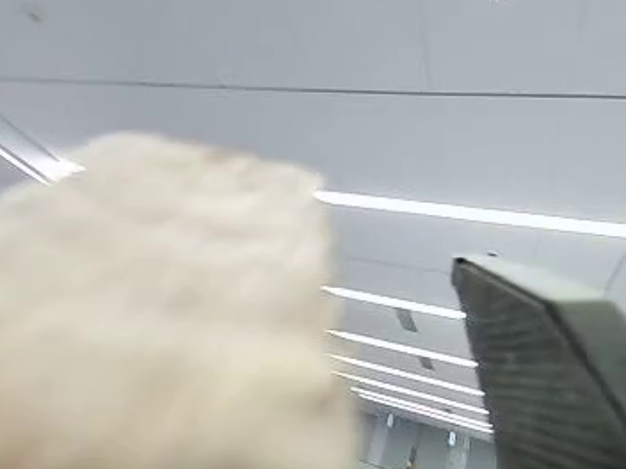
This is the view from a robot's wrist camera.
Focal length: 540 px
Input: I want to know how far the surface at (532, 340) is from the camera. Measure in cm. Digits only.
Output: 7.5
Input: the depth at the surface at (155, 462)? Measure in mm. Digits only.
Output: 66
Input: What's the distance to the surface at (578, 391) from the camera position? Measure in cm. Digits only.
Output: 6.6
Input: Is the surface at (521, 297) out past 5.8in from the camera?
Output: no
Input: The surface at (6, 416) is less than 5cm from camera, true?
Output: no
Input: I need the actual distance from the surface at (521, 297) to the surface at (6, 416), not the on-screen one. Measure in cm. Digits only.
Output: 7.0
